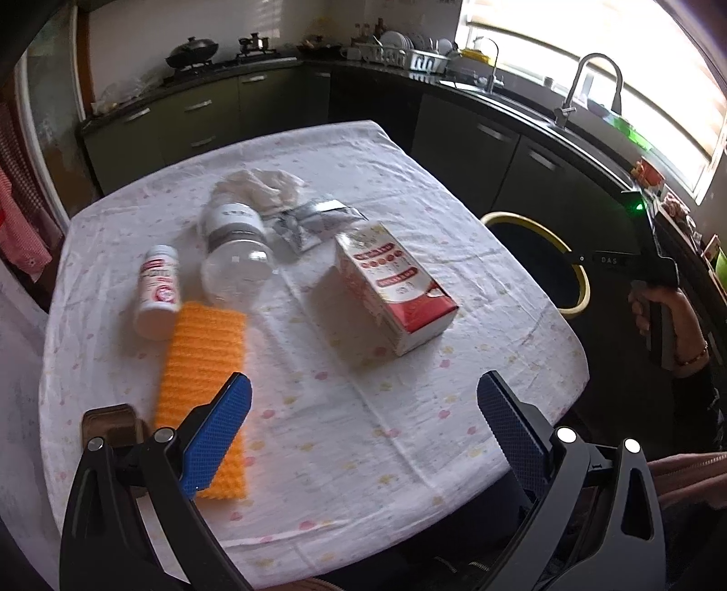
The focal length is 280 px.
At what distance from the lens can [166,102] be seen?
850 mm

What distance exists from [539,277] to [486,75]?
3.640ft

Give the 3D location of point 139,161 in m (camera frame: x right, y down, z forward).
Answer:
(-1.122, -0.705, 0.956)

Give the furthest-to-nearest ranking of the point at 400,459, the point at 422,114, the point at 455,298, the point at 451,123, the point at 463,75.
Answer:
the point at 463,75, the point at 422,114, the point at 451,123, the point at 455,298, the point at 400,459

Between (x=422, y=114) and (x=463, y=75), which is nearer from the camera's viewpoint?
(x=422, y=114)

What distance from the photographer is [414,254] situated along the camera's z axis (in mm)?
288

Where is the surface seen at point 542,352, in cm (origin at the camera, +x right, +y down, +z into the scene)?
(17.9, 5.2, 22.9)

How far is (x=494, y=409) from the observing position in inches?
3.62

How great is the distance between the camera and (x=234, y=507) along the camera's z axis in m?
0.134

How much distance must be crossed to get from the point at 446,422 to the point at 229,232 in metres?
0.223

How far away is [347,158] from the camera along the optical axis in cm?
41.3

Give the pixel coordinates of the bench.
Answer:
[364,182]

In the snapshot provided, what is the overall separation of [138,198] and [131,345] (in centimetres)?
26.8

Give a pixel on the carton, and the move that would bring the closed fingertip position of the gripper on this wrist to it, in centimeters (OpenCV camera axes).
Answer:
(393,287), offset (2.6, -4.4, 8.1)

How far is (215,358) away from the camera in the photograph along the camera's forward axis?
0.172 metres

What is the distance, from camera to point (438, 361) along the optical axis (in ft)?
0.712

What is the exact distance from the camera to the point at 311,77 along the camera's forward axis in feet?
3.806

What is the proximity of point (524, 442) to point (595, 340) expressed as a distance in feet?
3.080

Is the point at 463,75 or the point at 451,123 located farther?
the point at 463,75
